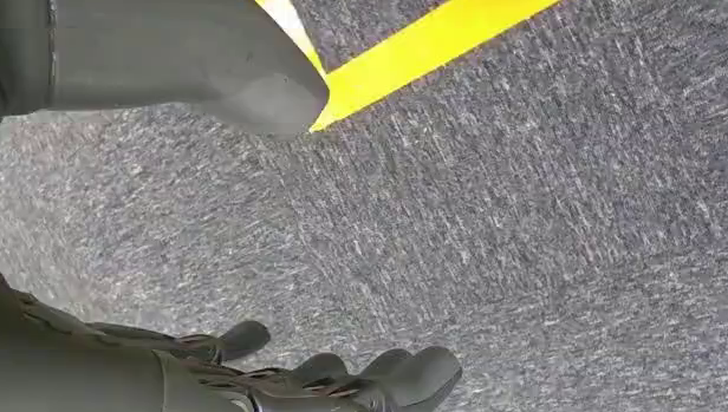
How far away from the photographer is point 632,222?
0.613 meters

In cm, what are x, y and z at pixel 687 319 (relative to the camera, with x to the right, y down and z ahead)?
(37.9, 13.4, 62.2)

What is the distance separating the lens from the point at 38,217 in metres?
0.988

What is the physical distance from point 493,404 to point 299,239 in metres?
0.374

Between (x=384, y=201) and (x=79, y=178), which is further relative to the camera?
(x=79, y=178)

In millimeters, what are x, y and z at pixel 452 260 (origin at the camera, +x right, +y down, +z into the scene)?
(118, 75, 702)

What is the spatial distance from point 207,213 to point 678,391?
0.708 metres

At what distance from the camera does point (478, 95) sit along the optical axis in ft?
2.078

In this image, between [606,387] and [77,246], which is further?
[77,246]

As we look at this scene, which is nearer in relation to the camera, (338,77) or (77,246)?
(338,77)

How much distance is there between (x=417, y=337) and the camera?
75.2 cm

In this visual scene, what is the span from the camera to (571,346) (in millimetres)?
678

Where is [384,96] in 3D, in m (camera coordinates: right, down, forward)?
(0.025, -0.140, 0.673)

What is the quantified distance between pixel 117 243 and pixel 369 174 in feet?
1.734

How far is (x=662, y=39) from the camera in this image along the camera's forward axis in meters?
0.558

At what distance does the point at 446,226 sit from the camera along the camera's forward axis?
692 millimetres

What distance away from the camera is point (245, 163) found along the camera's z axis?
2.545 feet

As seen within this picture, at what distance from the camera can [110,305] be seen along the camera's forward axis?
976 millimetres

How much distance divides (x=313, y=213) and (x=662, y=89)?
0.450 m

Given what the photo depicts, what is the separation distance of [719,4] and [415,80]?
0.307 metres

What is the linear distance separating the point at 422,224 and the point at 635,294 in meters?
0.269
